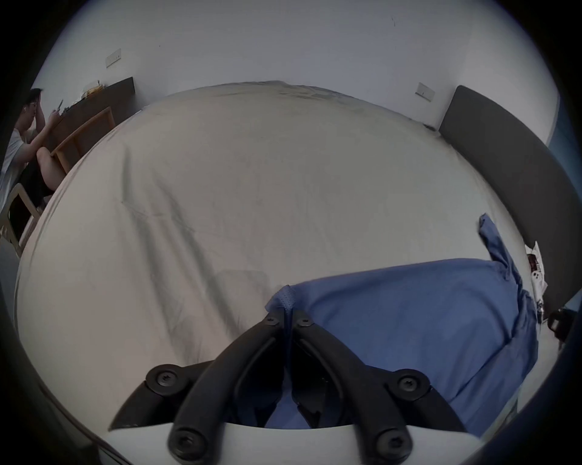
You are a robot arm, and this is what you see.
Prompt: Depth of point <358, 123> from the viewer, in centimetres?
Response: It's about 42.2 centimetres away.

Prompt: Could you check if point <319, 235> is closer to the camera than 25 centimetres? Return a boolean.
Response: true

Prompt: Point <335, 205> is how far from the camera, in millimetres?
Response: That's 193 millimetres.

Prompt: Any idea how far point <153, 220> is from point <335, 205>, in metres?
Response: Around 0.207 metres.

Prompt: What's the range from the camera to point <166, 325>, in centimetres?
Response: Depth: 9.9 centimetres.

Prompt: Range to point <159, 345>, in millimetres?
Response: 88 millimetres.

